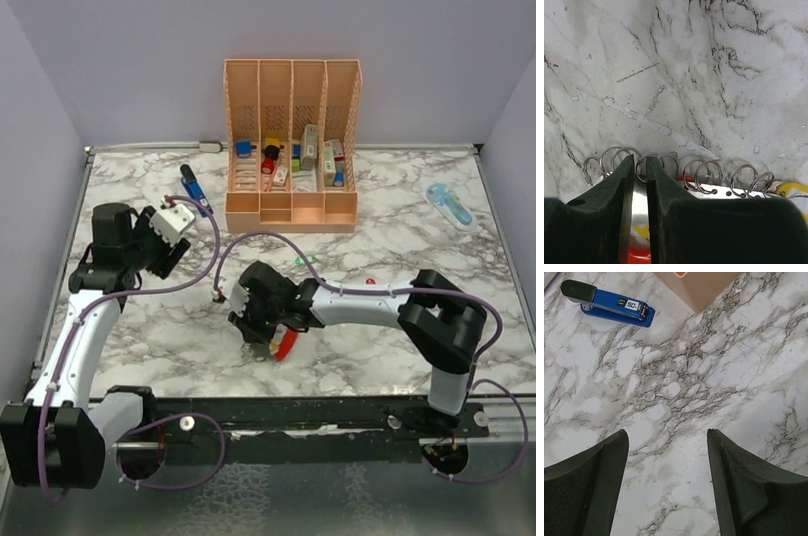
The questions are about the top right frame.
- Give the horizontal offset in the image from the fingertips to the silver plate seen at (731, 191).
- 6.7 cm to the right.
